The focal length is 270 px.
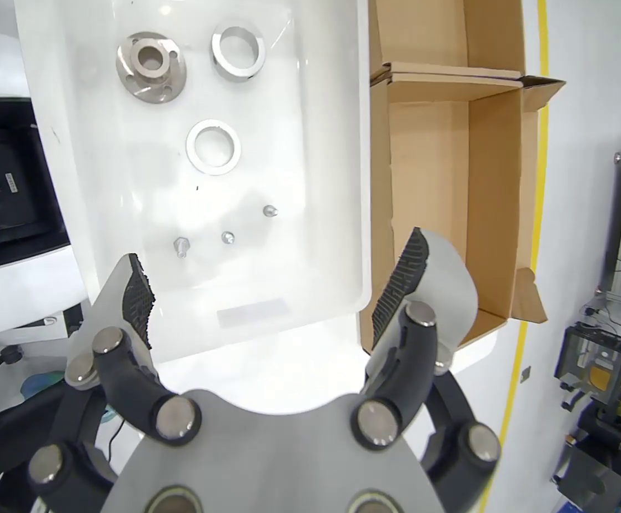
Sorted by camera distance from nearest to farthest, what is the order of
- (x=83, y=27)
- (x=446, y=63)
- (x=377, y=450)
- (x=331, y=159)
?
(x=377, y=450) → (x=83, y=27) → (x=331, y=159) → (x=446, y=63)

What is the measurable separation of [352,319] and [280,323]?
6.90 inches

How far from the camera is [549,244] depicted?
1.912 meters

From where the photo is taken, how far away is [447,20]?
1.056 feet

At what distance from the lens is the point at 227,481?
0.163 ft

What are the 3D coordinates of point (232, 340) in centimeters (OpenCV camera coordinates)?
(-6.1, 6.4, 19.9)

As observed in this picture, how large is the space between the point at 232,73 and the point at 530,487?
4.842 meters

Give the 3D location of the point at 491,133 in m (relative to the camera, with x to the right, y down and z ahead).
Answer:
(0.241, -0.163, 0.359)

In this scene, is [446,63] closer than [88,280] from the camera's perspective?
No

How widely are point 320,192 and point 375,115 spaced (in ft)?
0.314

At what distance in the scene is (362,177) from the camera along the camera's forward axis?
0.691ft

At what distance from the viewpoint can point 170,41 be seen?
7.58 inches

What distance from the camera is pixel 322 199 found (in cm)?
30.3

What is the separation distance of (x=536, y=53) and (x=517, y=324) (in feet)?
5.619

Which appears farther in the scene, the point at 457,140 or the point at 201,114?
the point at 457,140

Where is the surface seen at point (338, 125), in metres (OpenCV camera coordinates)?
(0.028, -0.145, 0.289)

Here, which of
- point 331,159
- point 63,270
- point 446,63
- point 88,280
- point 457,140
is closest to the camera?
point 88,280

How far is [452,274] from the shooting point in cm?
9.6

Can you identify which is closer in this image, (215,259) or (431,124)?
(215,259)

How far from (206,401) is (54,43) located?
0.943ft

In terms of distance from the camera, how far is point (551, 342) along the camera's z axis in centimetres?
228.5

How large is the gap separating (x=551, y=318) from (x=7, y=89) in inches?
122.82

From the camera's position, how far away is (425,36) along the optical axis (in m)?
0.312
